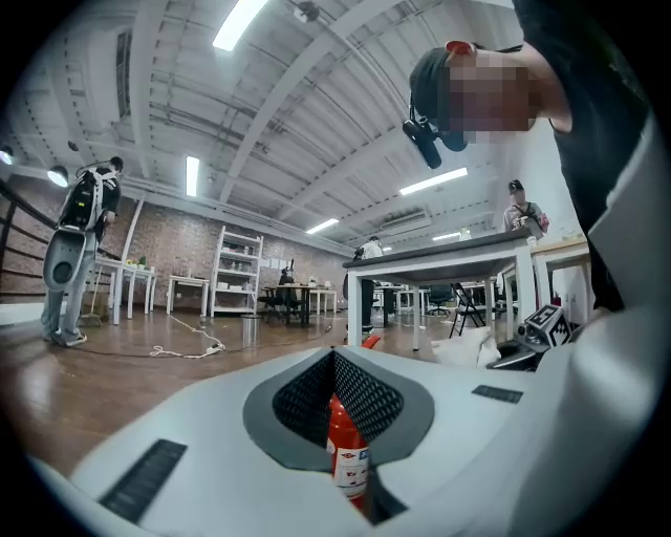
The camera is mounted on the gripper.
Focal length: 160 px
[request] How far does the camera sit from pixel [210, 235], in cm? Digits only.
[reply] 338.8
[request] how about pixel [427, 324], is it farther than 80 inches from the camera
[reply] Yes.
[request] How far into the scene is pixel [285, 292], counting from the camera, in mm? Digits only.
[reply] 3392
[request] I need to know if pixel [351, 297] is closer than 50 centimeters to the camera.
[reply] No.
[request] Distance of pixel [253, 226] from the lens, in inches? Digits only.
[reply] 165.9
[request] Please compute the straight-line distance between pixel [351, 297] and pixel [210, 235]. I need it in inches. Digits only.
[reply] 166.3
